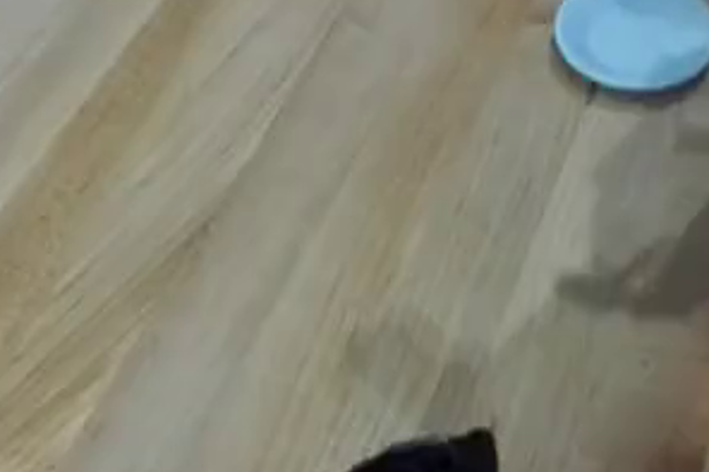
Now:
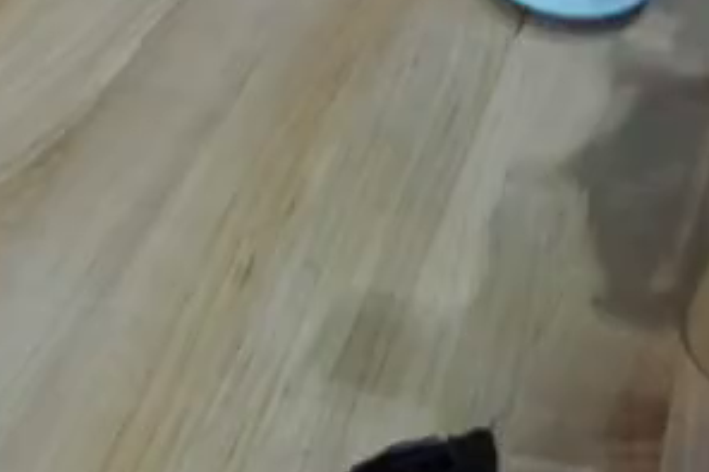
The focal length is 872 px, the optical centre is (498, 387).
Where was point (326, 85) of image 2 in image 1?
[418, 165]
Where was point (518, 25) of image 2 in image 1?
[587, 99]
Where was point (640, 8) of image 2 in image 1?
[700, 78]
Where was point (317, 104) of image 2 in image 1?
[410, 183]
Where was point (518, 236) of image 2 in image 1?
[579, 303]
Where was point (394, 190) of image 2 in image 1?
[473, 262]
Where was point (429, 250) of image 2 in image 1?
[502, 317]
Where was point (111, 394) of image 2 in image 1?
[245, 446]
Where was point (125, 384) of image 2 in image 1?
[256, 438]
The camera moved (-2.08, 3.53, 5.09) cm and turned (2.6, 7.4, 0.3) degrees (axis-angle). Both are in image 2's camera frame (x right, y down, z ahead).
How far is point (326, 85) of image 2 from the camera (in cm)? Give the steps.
Match in image 1: (418, 165)
Lens distortion: small
Corrected for the turn = (418, 165) rotated by (-2.6, -7.4, -0.3) degrees = (303, 203)
Shift in y = 203 - 85 = 118 px
Pixels from centre = 203 - 387 = -184 px
Depth = (focal length * move down - pixels from centre * move ahead) / shift = (872 * 3.53 - (-184) * 5.09) / 118 = (3078.16 - (-936.56)) / 118 = 4014.72 / 118 = 34.0 cm
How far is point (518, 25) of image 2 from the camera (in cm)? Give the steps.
Match in image 1: (587, 99)
Lens distortion: small
Corrected for the turn = (587, 99) rotated by (-2.6, -7.4, -0.3) degrees = (472, 143)
Shift in y = 143 - 25 = 118 px
Pixels from centre = 143 - 387 = -244 px
Depth = (focal length * move down - pixels from centre * move ahead) / shift = (872 * 3.53 - (-244) * 5.09) / 118 = (3078.16 - (-1241.96)) / 118 = 4320.12 / 118 = 36.6 cm
